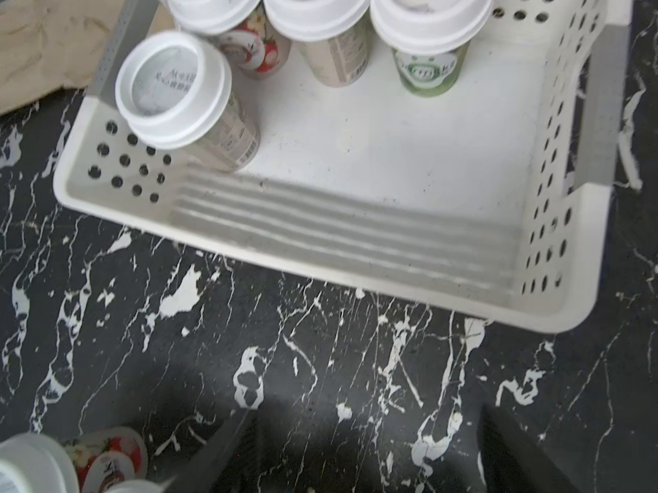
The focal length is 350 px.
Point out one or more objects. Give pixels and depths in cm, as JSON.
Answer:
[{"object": "beige glove", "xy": [36, 39], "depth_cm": 37.3}]

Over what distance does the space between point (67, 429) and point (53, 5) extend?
37.6cm

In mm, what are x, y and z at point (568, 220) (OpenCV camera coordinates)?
(117, -12, 155)

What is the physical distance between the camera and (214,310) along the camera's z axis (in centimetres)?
27.6

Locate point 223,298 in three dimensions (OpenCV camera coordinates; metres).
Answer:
(-0.077, 0.036, 0.276)

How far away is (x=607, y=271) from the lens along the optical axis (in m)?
0.203

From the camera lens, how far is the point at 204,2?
22.0 cm

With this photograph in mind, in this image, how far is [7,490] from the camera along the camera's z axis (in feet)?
0.710

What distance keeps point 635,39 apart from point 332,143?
233 mm

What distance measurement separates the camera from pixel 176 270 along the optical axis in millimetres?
292

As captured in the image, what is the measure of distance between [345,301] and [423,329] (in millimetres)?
58

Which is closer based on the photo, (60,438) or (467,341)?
(467,341)

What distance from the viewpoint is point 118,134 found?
0.247 metres

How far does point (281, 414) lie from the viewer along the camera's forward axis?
249mm

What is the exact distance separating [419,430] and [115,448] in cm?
19.9

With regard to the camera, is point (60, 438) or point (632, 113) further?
point (60, 438)

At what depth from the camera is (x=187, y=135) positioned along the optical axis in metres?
0.218

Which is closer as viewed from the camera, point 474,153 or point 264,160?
point 474,153
